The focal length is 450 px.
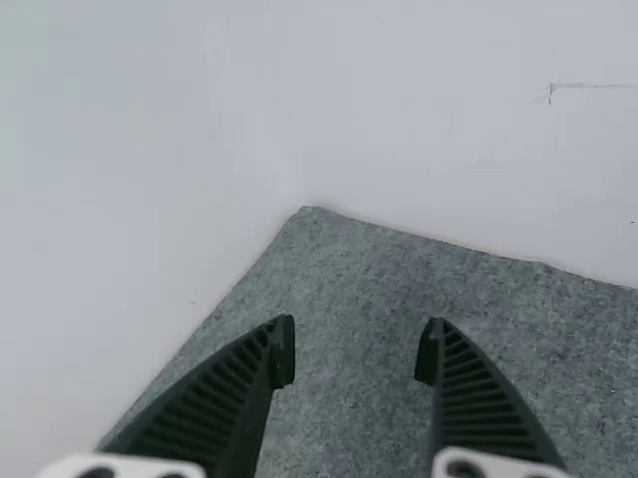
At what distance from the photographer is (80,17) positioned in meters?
0.348

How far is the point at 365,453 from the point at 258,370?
28.9cm

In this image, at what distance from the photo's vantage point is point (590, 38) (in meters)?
0.262

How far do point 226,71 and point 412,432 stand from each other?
1.248ft

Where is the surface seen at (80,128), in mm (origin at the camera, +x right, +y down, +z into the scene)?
(-205, -91, 370)

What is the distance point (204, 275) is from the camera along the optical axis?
0.496 metres

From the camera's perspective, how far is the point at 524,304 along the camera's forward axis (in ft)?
1.276

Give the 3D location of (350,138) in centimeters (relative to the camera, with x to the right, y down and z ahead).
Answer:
(2.0, -10.0, 44.9)

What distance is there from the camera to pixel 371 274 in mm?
464

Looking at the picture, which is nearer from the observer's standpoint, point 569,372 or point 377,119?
point 569,372

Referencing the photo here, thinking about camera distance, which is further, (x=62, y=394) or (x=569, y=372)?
(x=62, y=394)

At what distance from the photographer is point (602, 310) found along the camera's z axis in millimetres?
365

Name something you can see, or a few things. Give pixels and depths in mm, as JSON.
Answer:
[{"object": "white wall", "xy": [298, 101], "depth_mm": 452}]

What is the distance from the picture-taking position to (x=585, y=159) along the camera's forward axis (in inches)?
12.47

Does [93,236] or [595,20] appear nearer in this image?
[595,20]

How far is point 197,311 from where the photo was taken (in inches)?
19.56

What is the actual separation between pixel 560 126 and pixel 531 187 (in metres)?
0.062

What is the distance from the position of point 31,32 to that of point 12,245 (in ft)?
0.528
